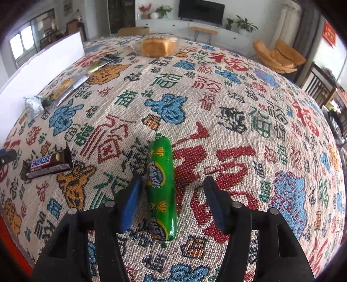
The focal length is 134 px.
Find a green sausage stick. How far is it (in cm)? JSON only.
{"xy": [162, 186], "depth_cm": 10.0}
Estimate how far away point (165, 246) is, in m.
0.082
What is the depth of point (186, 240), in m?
0.094
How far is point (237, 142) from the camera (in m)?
0.152
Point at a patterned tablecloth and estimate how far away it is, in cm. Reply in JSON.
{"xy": [238, 108], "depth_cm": 18.0}
